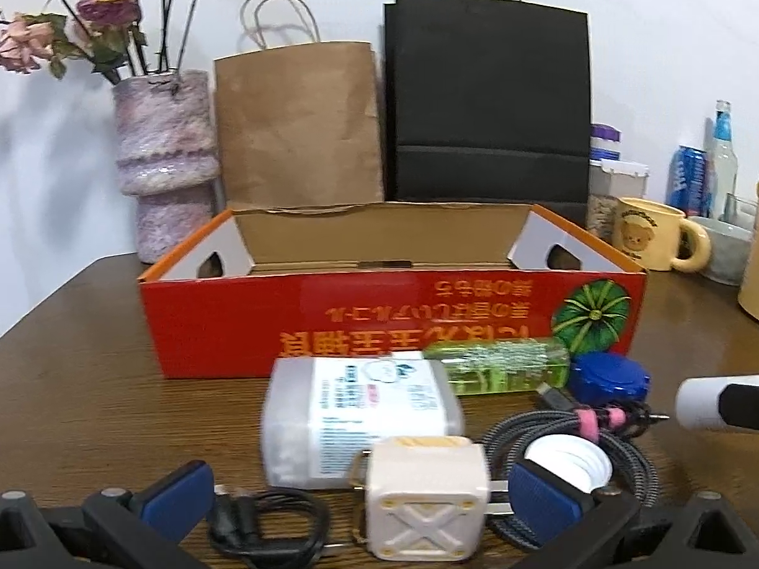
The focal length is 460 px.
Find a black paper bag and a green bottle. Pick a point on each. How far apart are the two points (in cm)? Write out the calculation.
Black paper bag: pixel (487, 80), depth ~ 46.7 cm
Green bottle: pixel (511, 365), depth ~ 25.5 cm
Offset across the image ~ 33.3 cm
Depth offset = 46.7 - 25.5 = 21.2 cm
Total distance = sqrt(offset across the image**2 + depth offset**2) = sqrt(33.3**2 + 21.2**2) = 39.5 cm
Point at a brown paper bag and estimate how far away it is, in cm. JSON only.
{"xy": [297, 111], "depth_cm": 51.6}
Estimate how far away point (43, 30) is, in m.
0.317
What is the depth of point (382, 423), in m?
0.185
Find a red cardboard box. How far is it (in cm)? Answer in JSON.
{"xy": [380, 278], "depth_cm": 26.0}
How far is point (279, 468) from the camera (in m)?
0.188
